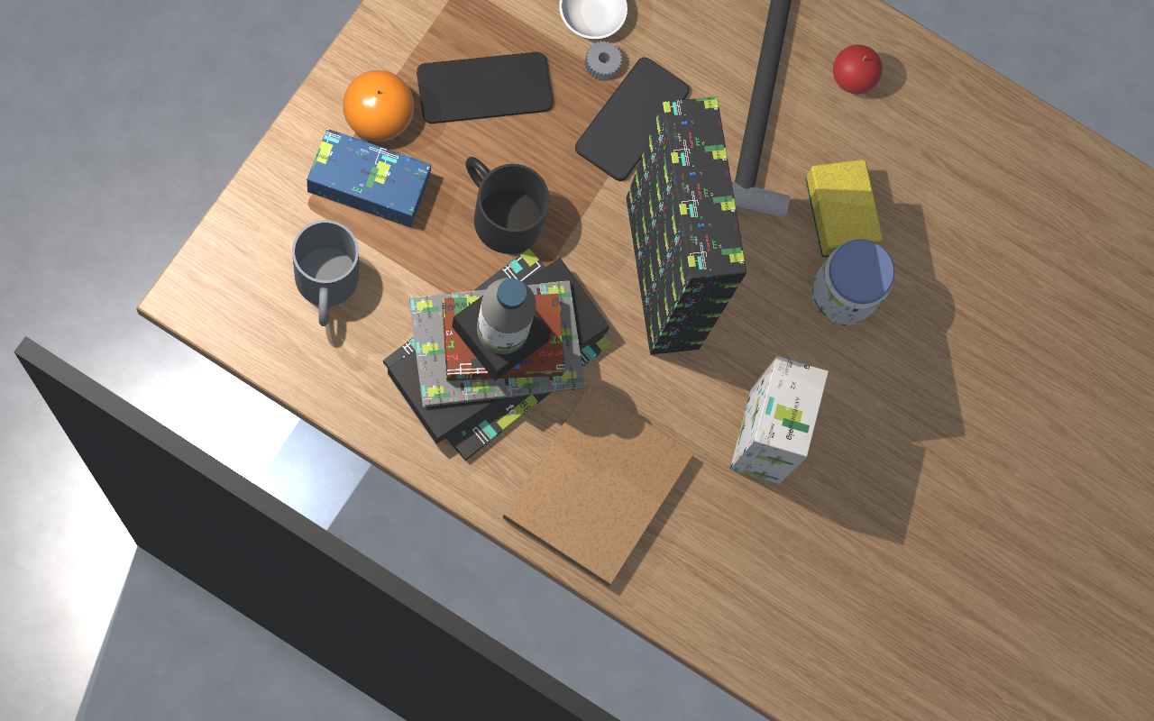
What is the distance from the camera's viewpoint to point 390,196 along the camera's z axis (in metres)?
2.331

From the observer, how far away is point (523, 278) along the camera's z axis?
2.355 m

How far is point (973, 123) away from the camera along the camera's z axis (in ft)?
8.135

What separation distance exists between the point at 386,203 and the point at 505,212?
0.146m

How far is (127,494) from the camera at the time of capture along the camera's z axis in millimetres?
2587

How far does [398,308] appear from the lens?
2344 mm

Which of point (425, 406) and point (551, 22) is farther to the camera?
point (551, 22)

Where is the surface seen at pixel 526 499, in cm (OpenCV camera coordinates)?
(-5.7, 15.7, 228.1)

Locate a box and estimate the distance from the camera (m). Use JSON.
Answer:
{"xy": [369, 177], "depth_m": 2.334}

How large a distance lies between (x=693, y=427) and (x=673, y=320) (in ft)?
0.578

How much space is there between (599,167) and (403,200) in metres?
0.244

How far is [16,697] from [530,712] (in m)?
1.218

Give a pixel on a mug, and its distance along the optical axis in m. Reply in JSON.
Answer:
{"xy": [325, 265], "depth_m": 2.344}

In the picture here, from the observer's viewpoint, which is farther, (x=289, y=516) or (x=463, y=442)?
(x=463, y=442)

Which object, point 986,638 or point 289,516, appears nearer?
point 289,516

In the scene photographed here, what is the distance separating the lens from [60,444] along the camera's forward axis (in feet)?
10.453

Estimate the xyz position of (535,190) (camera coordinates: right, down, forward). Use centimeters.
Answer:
(-4.8, -19.8, 235.5)

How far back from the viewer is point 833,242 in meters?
2.379

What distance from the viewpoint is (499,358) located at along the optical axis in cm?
221.5
